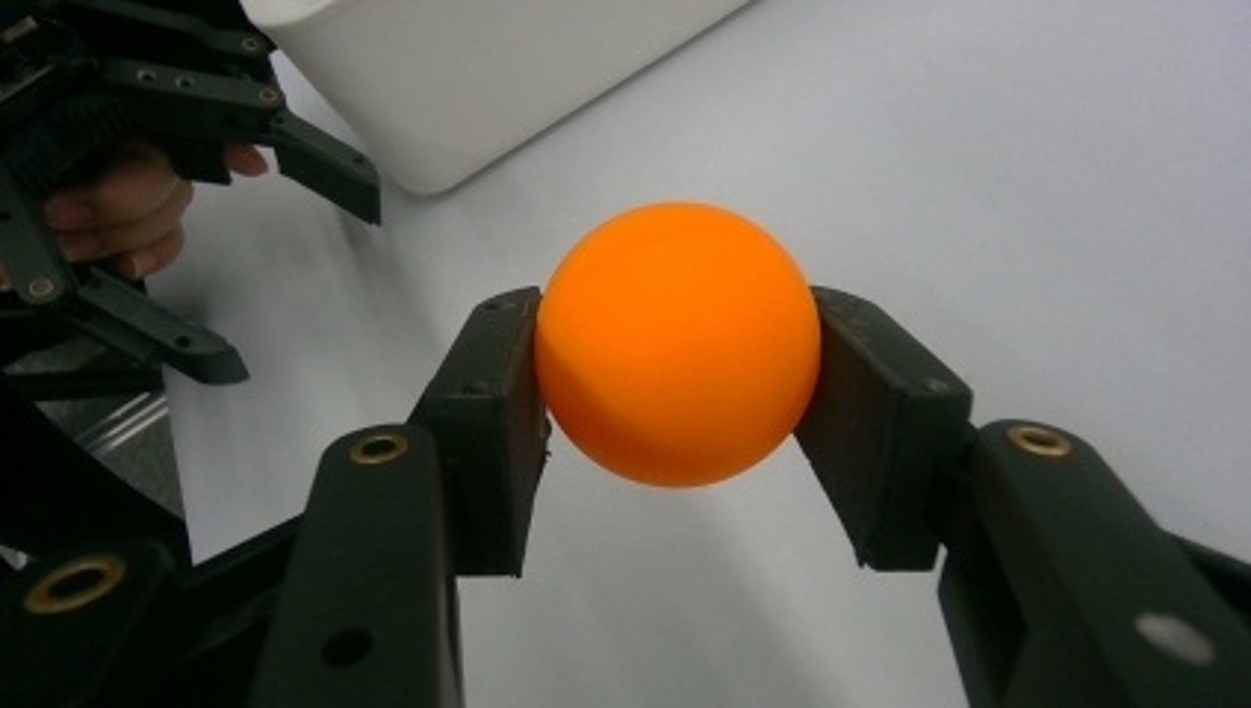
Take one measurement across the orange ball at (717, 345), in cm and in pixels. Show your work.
True span ≈ 4.1 cm
Edges: (535, 345), (818, 345)
Span in pixels = 818 - 535 = 283 px
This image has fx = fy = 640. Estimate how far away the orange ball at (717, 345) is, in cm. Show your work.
Depth = focal length × true span / span in pixels = 640 × 4.1 / 283 = 9.3 cm
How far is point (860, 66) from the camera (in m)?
0.26
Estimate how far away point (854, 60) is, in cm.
26.7
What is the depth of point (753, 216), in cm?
24.0
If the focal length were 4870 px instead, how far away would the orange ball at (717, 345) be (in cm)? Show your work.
Depth = focal length × true span / span in pixels = 4870 × 4.1 / 283 = 70.6 cm
